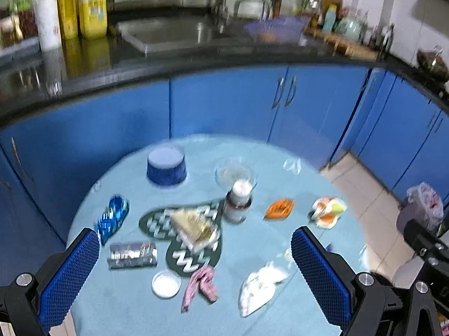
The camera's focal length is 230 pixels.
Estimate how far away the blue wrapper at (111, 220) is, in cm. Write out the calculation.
True size ≈ 3.7 cm
Opposite edges: (101, 214), (121, 226)
Size in the image = √((121 - 101)² + (226 - 214)²) = 23 px
Depth = focal length × true size / size in the image = 230 × 3.7 / 23 = 37.0 cm
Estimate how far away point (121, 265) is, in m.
0.32
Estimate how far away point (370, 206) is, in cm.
117.2
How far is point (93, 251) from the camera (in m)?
0.10
